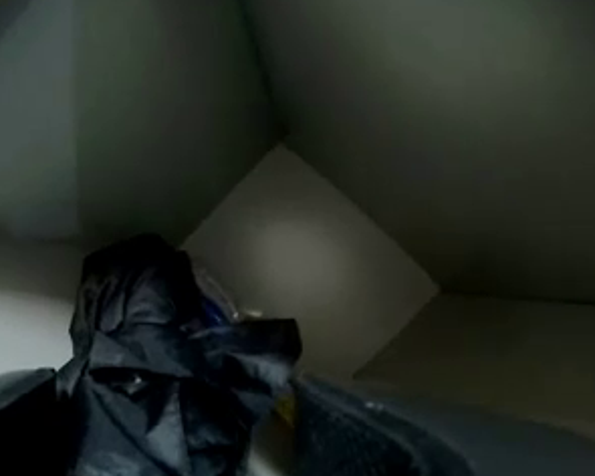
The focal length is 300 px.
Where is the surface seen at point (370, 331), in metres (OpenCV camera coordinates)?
(0.093, 0.114, 0.392)

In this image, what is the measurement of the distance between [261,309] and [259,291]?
0.94 inches

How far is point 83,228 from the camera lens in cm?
20.5

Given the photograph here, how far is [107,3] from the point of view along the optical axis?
104 mm

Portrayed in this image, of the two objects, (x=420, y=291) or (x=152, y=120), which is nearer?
(x=152, y=120)

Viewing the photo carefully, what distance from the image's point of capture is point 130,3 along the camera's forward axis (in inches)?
4.49

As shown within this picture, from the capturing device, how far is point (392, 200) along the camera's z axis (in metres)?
0.31

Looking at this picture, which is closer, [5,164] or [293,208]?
[5,164]

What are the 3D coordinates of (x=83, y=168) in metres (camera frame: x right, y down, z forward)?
(-0.138, -0.048, 0.163)

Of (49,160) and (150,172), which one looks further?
(150,172)

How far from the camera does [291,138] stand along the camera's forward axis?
1.257 ft

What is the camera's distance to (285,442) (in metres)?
0.29

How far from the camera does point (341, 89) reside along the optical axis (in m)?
0.21

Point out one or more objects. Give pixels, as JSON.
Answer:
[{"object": "black folded umbrella", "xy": [154, 422]}]

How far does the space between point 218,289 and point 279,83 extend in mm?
257

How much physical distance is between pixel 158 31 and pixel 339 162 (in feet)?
0.74

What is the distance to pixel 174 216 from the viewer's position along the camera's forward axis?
32.7 centimetres

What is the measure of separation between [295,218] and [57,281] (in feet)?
0.99
